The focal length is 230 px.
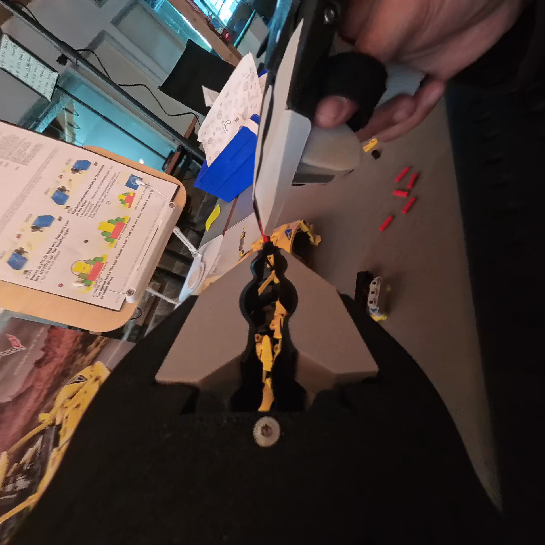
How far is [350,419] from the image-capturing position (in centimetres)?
5.2

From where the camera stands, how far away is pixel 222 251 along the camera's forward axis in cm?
52.3

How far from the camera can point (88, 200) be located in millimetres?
439

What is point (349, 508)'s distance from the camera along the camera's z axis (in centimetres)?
4.0

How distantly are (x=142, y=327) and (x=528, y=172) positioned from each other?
138.52 inches

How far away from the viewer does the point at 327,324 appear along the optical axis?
0.082 m

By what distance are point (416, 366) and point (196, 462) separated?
0.063 m

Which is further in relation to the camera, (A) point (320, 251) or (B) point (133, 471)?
(A) point (320, 251)

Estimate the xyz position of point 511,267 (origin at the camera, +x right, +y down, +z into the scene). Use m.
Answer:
(0.130, -0.003, 0.125)

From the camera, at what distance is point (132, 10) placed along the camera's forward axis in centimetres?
394.0

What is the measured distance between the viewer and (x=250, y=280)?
103 mm

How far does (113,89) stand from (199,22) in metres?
4.021

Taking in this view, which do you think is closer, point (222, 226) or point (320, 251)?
point (320, 251)

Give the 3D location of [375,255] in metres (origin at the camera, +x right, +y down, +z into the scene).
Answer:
(0.097, -0.016, 0.216)

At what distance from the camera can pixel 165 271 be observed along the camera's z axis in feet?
3.805

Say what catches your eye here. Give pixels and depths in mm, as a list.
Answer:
- pin (267, 239): 144 mm

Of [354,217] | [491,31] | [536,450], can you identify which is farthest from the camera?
[354,217]

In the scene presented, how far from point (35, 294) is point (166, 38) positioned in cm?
609.8
